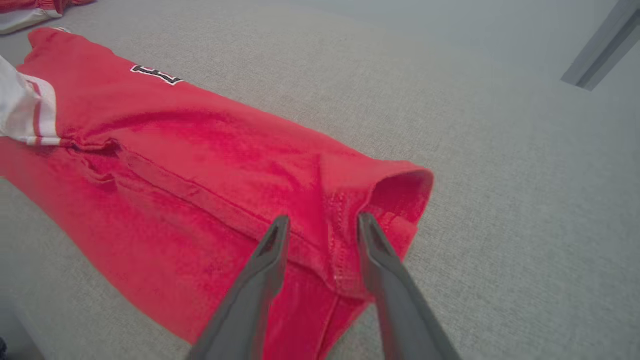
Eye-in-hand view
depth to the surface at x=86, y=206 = 17.0 centimetres
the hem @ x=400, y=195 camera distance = 14.4 centimetres
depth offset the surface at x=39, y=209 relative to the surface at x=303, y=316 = 5.6 centimetres
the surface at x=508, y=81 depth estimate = 25.1 centimetres
